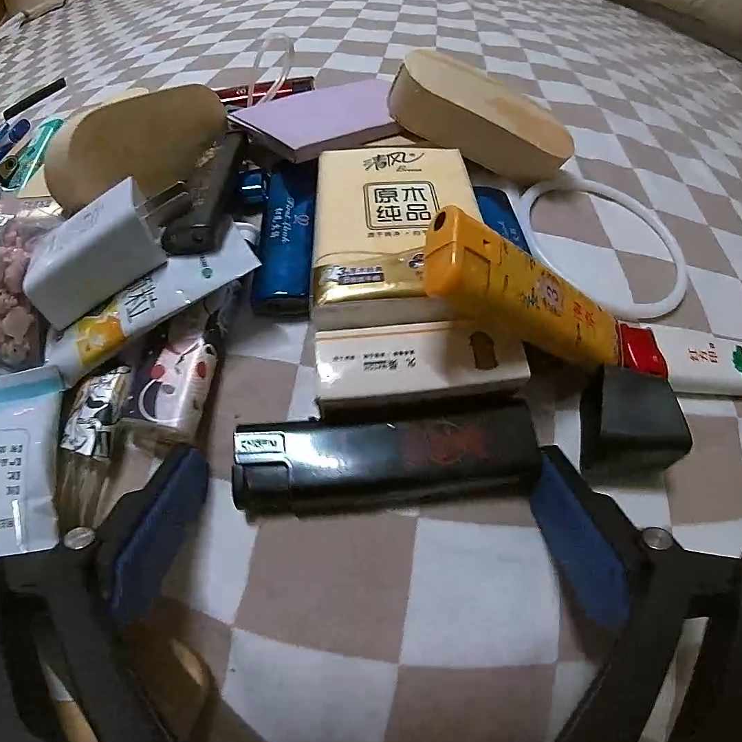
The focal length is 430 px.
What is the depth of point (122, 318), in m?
0.118
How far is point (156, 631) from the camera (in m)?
0.078
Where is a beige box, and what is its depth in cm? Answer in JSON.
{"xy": [420, 361], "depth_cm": 10.9}
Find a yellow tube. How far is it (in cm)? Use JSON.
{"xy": [474, 268], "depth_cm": 10.0}
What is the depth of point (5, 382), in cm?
9.7
